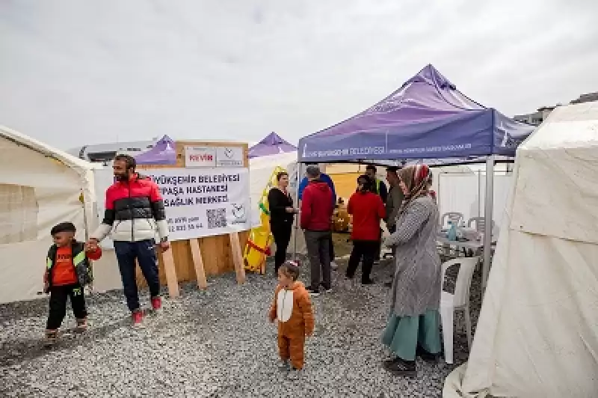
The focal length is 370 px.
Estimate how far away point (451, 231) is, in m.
5.79
